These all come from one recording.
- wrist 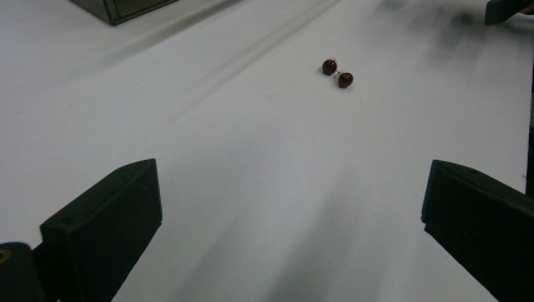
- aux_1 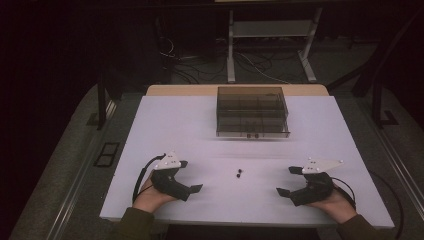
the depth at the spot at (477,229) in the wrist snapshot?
roughly 7.0 cm
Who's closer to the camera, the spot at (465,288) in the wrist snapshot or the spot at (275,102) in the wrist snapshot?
the spot at (465,288) in the wrist snapshot
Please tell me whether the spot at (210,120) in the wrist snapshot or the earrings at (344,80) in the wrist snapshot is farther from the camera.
the earrings at (344,80) in the wrist snapshot
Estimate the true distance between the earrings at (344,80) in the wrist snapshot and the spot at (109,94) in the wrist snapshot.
roughly 16.5 cm
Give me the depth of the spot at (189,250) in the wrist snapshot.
roughly 12.5 cm
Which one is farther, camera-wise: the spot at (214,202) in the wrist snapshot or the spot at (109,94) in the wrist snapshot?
the spot at (109,94) in the wrist snapshot
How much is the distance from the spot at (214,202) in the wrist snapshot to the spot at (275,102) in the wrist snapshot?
roughly 8.5 cm
